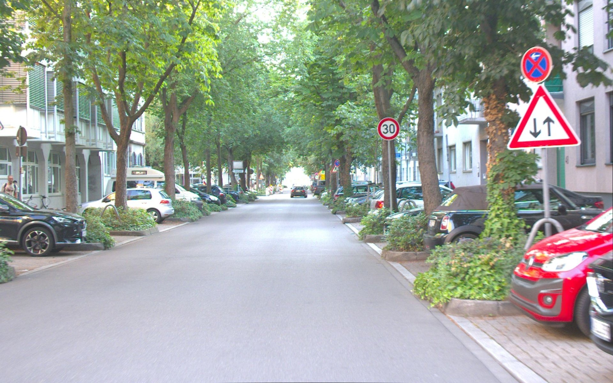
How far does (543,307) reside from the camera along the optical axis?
1017 centimetres

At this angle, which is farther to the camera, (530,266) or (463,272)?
(463,272)

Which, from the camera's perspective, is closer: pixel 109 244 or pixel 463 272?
pixel 463 272

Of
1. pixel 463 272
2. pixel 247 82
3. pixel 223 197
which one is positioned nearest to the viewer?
pixel 463 272

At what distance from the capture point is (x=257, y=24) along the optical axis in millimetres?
45757

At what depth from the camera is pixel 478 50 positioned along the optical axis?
13.1 m

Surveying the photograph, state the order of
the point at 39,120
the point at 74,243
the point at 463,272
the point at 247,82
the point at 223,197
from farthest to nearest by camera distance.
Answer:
1. the point at 223,197
2. the point at 247,82
3. the point at 39,120
4. the point at 74,243
5. the point at 463,272

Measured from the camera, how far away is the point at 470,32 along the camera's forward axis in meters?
13.2

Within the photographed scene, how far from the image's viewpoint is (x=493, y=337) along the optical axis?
421 inches

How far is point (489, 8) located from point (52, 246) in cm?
1446

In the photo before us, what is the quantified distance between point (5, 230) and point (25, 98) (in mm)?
17602

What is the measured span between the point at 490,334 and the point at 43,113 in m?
34.2

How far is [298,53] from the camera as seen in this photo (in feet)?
164

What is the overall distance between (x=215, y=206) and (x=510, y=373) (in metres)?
48.8

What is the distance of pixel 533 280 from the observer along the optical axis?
1055 centimetres

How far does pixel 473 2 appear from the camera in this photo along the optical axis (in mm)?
13647

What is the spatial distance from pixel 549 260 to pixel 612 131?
66.8 feet

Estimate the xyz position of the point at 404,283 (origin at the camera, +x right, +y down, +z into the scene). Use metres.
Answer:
(1.50, 1.44, 16.50)

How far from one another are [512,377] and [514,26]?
23.0ft

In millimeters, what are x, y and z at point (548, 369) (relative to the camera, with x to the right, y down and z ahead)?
(1973, 1461, 8840)

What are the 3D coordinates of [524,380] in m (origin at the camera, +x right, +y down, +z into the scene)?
(1.71, 1.49, 8.47)

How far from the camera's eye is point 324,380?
8.28 m

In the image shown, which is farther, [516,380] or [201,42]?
[201,42]
